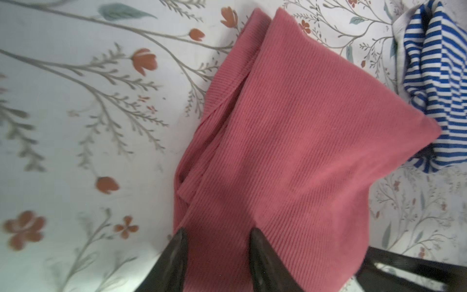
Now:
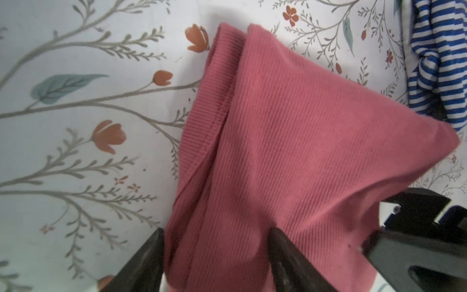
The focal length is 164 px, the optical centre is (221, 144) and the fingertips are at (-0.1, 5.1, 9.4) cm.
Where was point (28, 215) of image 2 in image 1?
[64, 96]
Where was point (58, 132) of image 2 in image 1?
[107, 42]
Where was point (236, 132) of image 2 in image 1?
[257, 85]
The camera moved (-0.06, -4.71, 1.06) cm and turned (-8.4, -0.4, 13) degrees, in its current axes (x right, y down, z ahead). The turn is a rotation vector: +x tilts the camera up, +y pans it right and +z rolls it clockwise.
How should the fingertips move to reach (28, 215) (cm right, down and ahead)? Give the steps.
Match in image 1: (64, 96)
Lens distortion: small
With the camera's turn undone = (64, 96) rotated by (8.4, 0.4, -13) degrees = (50, 108)
Parallax in y = 108 − 215 = -107 px
Pixels from centre = 108 − 144 = -36 px
Depth = (focal length × move down − pixels from centre × move ahead) / parallax = (164 × (-4.71) − (-36) × 1.06) / (-107) = (-772.44 − (-38.16)) / (-107) = -734.28 / (-107) = 6.9 cm
Right of the camera ≈ -8.1 cm
Down from the camera ≈ 2.8 cm
Offset = (right, down, depth) − fingertips = (-8.1, 2.8, 6.9) − (-0.1, 5.1, 9.4) = (-8.0, -2.3, -2.5) cm
Between the fingers? no
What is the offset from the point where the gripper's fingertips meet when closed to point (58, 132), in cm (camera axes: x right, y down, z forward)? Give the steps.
Match in image 1: (107, 42)
Lens distortion: small
With the camera's turn undone = (107, 42) rotated by (8.4, 0.4, -13) degrees = (73, 38)
Parallax in y = 38 − 132 = -94 px
Pixels from centre = 38 − 144 = -106 px
Depth = (focal length × move down − pixels from centre × move ahead) / parallax = (164 × (-4.71) − (-106) × 1.06) / (-94) = (-772.44 − (-112.36)) / (-94) = -660.08 / (-94) = 7.0 cm
Right of the camera = (x − centre x) × depth / focal length = (58 − 221) × 7.0 / 164 = -7.0 cm
Down from the camera = (y − centre y) × depth / focal length = (132 − 144) × 7.0 / 164 = -0.5 cm
Offset = (right, down, depth) − fingertips = (-7.0, -0.5, 7.0) − (-0.1, 5.1, 9.4) = (-6.9, -5.6, -2.4) cm
Between the fingers? no
